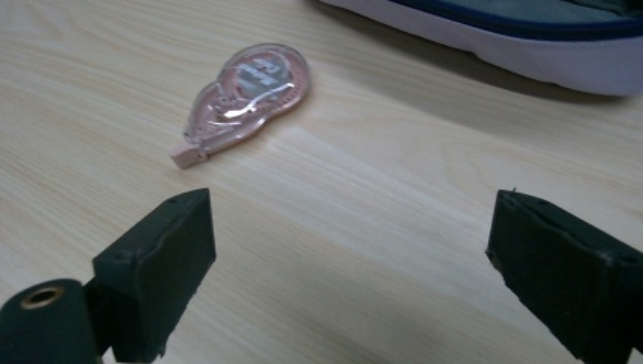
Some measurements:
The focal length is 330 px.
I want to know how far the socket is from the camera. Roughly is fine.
I can't answer that: there isn't a socket in the photo.

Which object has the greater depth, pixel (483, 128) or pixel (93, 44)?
Probably pixel (93, 44).

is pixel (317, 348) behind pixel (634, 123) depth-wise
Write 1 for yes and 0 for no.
0

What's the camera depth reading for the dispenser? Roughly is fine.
Roughly 185 millimeters from the viewpoint.

